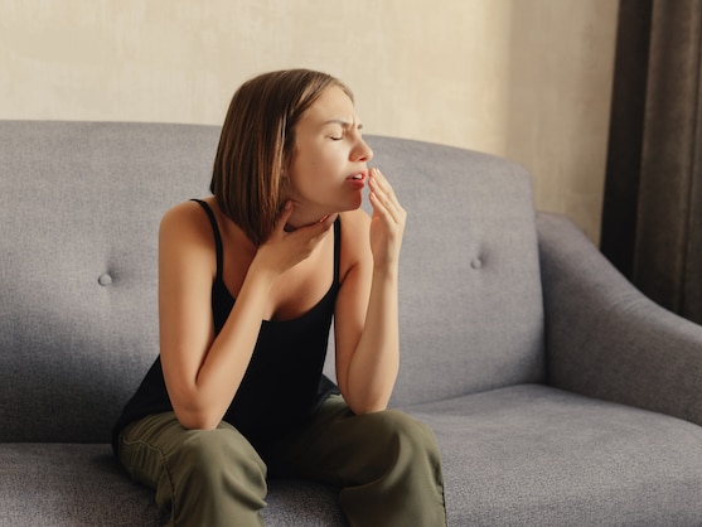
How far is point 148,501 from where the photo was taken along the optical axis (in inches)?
51.9

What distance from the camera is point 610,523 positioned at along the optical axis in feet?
5.08

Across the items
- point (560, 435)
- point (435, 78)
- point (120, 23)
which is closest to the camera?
point (560, 435)

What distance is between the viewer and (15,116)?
201cm

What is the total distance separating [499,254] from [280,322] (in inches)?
35.1

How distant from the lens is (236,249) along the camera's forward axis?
1.42m

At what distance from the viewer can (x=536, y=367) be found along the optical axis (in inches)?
87.9

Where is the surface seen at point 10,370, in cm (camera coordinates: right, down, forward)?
(-59, 18, 165)

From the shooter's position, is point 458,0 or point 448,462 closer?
point 448,462

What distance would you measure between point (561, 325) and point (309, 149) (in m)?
1.10

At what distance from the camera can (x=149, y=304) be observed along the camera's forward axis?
1772mm

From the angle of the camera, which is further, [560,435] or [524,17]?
[524,17]

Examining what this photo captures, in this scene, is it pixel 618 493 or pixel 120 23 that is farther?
pixel 120 23

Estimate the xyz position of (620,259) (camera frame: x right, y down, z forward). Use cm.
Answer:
(80, -1, 283)

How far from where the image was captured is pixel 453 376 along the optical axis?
2.09m

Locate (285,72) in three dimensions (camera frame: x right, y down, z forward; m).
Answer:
(-0.10, -0.28, 1.39)

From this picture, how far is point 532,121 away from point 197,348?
5.48ft

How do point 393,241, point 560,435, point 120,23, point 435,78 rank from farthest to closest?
point 435,78, point 120,23, point 560,435, point 393,241

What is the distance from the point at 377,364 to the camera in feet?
4.62

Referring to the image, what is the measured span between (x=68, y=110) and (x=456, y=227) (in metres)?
0.89

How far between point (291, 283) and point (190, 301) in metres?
0.20

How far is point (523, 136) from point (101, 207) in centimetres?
137

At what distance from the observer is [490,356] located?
215 cm
